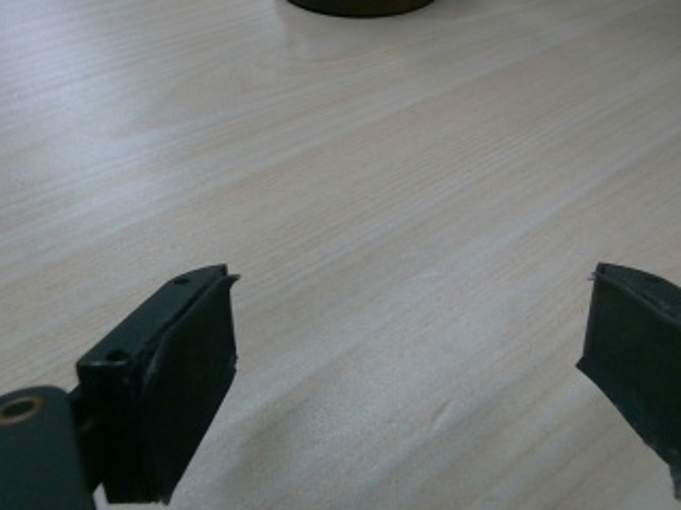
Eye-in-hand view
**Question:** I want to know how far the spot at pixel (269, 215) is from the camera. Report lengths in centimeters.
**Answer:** 16.3 centimeters

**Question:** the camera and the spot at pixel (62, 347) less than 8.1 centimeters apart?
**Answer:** No

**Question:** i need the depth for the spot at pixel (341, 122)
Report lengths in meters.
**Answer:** 0.198 meters

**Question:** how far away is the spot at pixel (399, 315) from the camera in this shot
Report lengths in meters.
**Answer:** 0.136 meters

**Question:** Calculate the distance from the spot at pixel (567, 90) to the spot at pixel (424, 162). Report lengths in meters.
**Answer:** 0.092 meters

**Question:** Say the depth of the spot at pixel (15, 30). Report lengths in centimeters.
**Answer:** 25.1 centimeters

